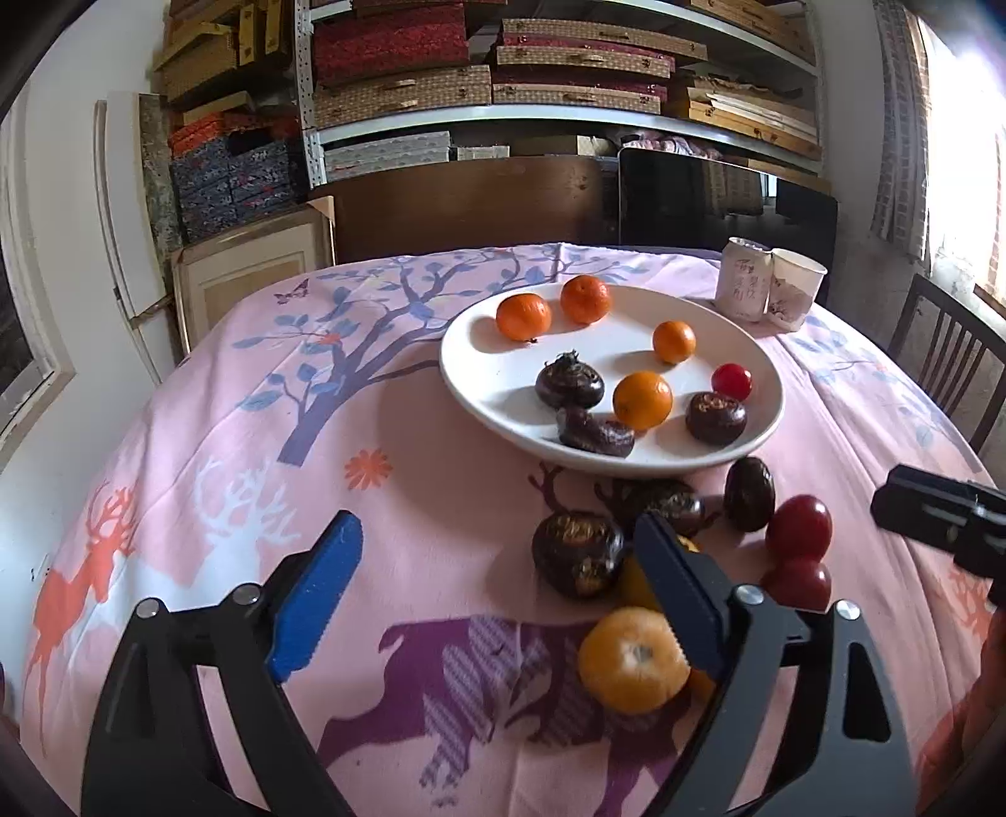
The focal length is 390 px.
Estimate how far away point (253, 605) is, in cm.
6.3
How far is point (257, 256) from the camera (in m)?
0.97
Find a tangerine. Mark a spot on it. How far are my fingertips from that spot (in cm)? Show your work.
Where the fingertips would meet: pixel (496, 514), depth ≈ 13.1 cm
Tangerine: pixel (522, 316), depth ≈ 30.0 cm
Forward = object depth − fingertip depth = 30.0 − 13.1 = 16.9 cm
Right of the fingertips ≈ 2.0 cm
Down from the fingertips ≈ -11.2 cm
Distance = √(forward² + right² + down²) = √(16.9² + 2.0² + (-11.2)²) = 20.4 cm
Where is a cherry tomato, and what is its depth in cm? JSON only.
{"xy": [731, 378], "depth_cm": 23.6}
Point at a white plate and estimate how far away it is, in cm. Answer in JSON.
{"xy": [490, 372], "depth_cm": 28.6}
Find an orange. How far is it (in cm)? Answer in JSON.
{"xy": [634, 665], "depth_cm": 10.6}
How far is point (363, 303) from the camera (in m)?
0.43
